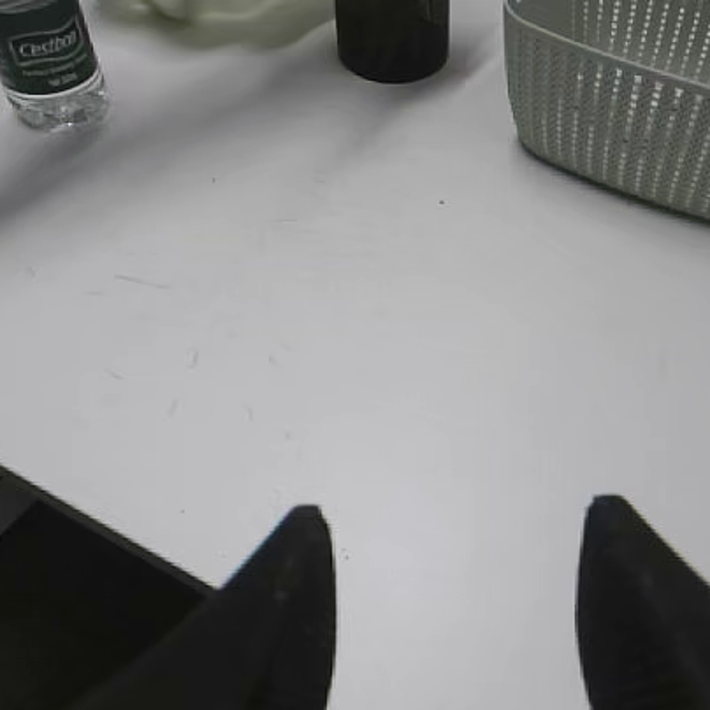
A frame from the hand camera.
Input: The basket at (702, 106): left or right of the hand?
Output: right
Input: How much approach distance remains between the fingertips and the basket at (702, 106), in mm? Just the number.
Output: 375
